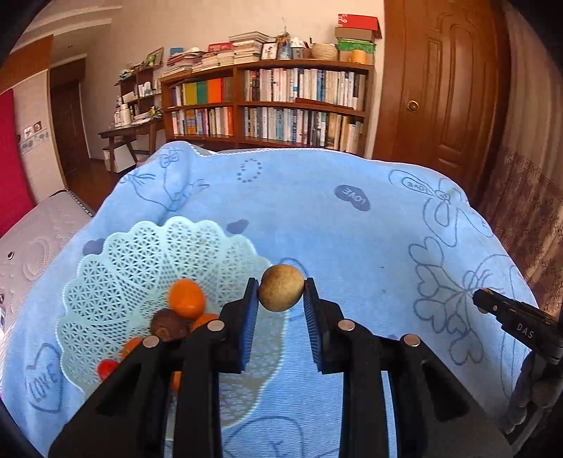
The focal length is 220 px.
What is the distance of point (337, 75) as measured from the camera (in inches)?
36.01

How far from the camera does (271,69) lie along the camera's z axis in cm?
103.9

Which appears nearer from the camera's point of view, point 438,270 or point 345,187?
point 438,270

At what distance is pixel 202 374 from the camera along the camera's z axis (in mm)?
51

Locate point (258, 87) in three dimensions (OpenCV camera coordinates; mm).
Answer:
(-128, -895, 1141)

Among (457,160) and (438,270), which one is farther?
(457,160)

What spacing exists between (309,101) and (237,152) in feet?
2.803

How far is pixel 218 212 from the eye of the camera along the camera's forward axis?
32.2 centimetres

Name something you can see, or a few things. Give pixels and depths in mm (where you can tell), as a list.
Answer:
- blue printed towel [334, 218]: 320 mm
- pale green lattice basket [148, 254]: 212 mm
- round tan-brown fruit [282, 287]: 107 mm
- wooden door [443, 88]
- orange fruit [187, 298]: 172 mm
- bookshelf [282, 106]: 1124 mm

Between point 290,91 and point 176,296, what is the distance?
4.160 ft

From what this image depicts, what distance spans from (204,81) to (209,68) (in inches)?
7.99

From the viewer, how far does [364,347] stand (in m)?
0.062

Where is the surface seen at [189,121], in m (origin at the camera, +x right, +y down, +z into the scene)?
(-0.733, -0.892, 1.501)

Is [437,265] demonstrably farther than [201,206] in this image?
No

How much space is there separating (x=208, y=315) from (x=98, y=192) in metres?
2.920

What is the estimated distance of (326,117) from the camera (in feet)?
3.556

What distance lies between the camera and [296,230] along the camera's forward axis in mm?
297

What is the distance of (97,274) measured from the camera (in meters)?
0.165
